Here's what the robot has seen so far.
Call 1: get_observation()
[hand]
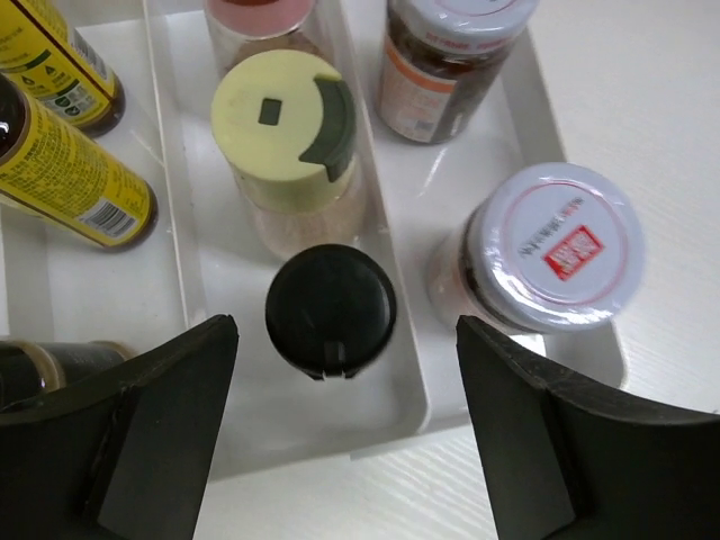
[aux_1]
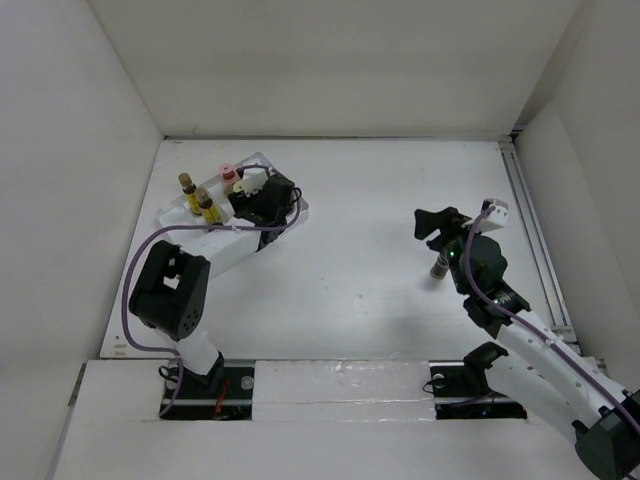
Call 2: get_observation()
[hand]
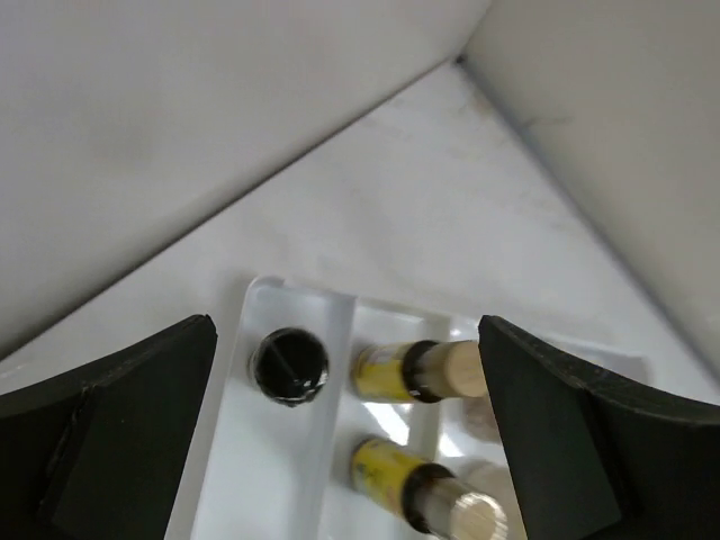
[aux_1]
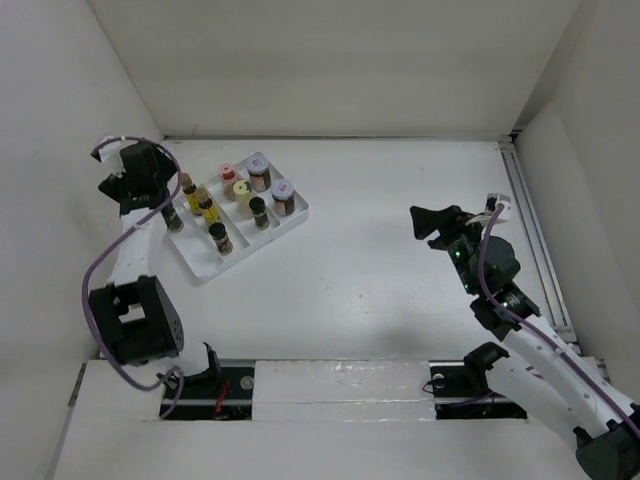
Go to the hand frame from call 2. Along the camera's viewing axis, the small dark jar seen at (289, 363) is 24.7 centimetres out.
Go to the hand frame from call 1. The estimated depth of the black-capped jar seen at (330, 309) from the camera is 13.0 centimetres.
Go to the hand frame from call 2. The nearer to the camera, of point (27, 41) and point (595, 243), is point (27, 41).
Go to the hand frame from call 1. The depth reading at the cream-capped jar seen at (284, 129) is 13.9 centimetres.
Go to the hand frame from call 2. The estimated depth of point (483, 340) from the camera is 14.8 centimetres.
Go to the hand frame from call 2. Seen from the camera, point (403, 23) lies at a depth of 32.1 centimetres.
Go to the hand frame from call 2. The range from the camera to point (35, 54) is 14.3 centimetres.
